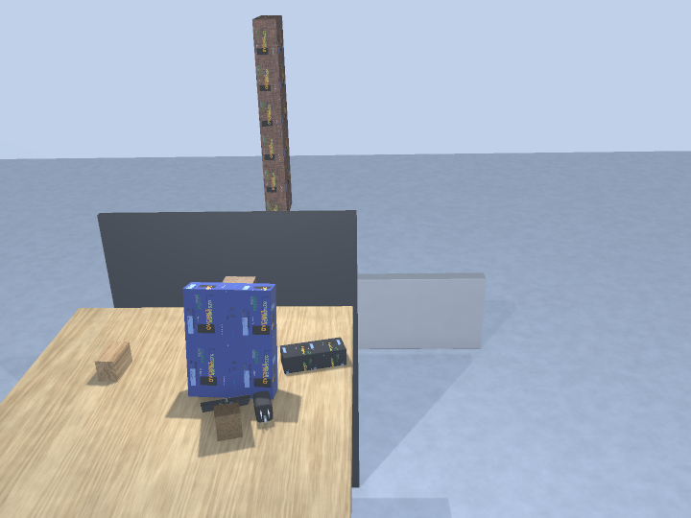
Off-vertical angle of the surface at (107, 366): 1 deg
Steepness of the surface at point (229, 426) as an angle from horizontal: 90 deg
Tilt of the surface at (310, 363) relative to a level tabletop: 90 deg
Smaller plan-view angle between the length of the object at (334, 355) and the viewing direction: 77 deg
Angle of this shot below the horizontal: 24 deg
